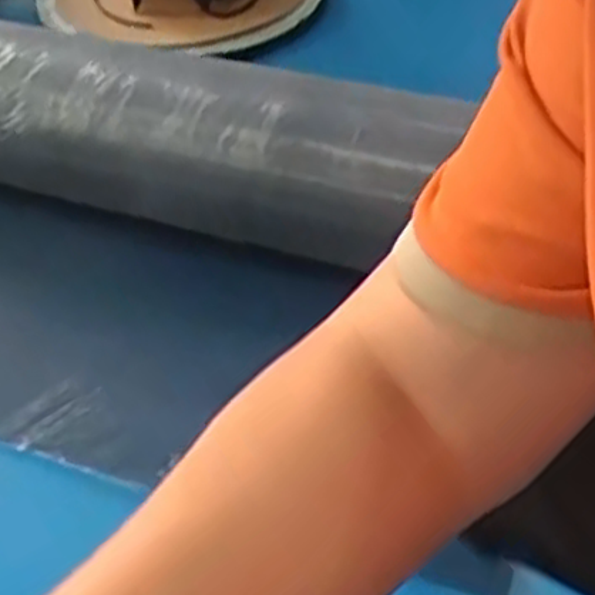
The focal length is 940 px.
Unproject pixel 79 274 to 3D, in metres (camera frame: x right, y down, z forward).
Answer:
(-0.234, -0.025, 1.007)

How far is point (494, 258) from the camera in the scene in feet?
0.99

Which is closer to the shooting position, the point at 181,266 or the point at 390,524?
the point at 390,524

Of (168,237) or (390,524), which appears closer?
(390,524)

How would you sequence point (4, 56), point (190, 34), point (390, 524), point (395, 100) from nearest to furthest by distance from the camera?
point (390, 524)
point (395, 100)
point (4, 56)
point (190, 34)

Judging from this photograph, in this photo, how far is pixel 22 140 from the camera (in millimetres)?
1038

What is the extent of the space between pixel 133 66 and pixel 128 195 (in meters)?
0.14

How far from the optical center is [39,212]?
0.99 m

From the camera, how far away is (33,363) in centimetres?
102.1

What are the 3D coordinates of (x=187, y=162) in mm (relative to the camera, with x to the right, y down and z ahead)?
(-118, -144, 1006)

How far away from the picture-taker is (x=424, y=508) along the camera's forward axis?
1.156 feet

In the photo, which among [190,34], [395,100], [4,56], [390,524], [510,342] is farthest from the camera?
[190,34]

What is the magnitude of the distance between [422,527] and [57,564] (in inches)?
22.30

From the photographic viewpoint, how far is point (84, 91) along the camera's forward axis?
1037mm

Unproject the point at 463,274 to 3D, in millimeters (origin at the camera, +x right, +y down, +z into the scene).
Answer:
(55, -8, 311)

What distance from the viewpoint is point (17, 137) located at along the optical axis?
1.04 meters

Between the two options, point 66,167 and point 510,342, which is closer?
point 510,342

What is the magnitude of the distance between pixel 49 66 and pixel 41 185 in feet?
0.50

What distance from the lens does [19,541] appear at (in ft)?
2.72

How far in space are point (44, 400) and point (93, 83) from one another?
35.5 centimetres

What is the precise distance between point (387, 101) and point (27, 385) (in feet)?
1.60

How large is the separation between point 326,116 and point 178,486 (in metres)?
0.65

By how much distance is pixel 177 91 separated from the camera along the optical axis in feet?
3.30
